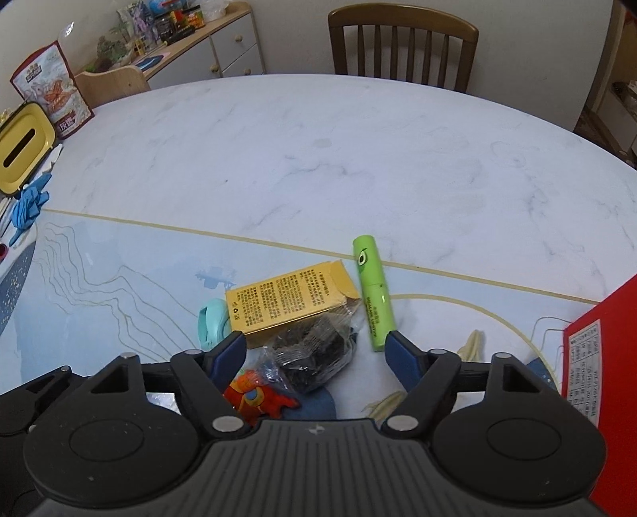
Query: Which lies at a shorter distance from the camera: pixel (x=272, y=392) or pixel (x=511, y=137)?
Result: Pixel (x=272, y=392).
Query: Now find how far the marble table at (x=319, y=167) is from pixel (x=511, y=137).
Result: 247 mm.
Query: Give the 3D distance separating pixel (x=272, y=392) and pixel (x=330, y=374).
Result: 36 mm.
Query: From the camera, how far is the marble table at (x=319, y=167)?
Result: 276 mm.
